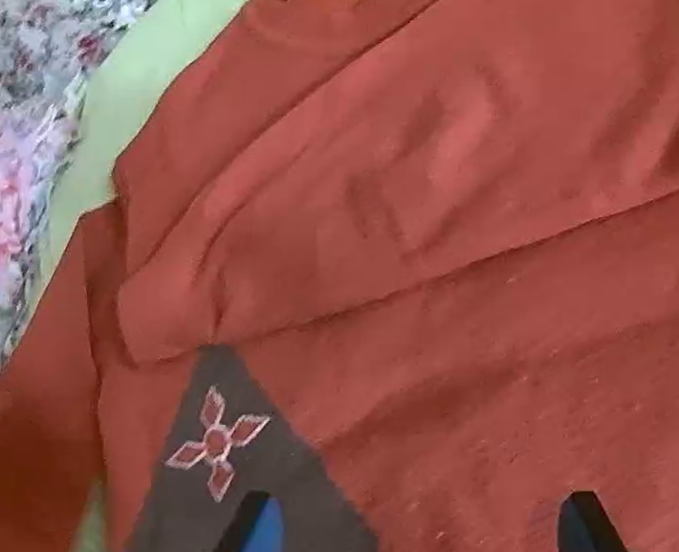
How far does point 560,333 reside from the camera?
0.614ft

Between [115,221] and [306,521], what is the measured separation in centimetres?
28.1

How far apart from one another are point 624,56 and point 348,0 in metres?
0.172

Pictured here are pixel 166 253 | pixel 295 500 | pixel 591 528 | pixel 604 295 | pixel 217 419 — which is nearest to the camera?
pixel 591 528

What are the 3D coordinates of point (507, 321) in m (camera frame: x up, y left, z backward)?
(-0.016, -0.059, -0.202)

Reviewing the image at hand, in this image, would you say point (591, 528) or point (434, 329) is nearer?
point (591, 528)

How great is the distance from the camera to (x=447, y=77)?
263 mm

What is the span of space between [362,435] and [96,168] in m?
0.365

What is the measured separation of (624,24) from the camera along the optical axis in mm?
210

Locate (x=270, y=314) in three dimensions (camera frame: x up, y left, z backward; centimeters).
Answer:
(-1.7, 3.3, -27.5)

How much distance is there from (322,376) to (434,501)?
0.248 feet

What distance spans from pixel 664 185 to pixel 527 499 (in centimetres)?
11.7

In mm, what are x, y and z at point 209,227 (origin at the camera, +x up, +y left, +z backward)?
(29, 75, -336)

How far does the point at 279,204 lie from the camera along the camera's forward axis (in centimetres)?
30.6

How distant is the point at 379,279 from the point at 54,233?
37.2 cm

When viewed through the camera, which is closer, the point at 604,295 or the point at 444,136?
the point at 604,295

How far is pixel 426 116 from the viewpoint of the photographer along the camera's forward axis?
0.261 metres

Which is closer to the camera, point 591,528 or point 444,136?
point 591,528

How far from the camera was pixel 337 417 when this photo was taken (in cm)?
23.0

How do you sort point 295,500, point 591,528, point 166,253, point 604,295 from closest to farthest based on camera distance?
point 591,528
point 604,295
point 295,500
point 166,253

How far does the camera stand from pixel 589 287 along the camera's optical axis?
187 mm

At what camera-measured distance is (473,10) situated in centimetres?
26.4

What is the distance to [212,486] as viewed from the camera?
10.49 inches
